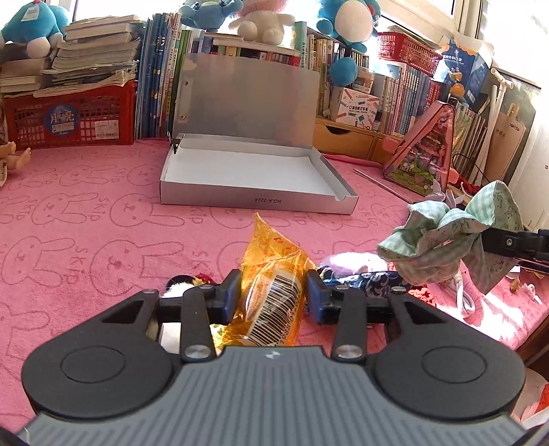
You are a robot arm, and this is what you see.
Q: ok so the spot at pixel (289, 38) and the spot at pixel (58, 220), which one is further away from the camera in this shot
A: The spot at pixel (289, 38).
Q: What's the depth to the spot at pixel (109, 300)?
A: 189 millimeters.
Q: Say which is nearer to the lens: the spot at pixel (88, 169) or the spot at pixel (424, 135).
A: The spot at pixel (88, 169).
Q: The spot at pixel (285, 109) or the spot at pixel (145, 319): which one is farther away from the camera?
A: The spot at pixel (285, 109).
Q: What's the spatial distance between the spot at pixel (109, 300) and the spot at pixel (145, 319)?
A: 166 millimeters.
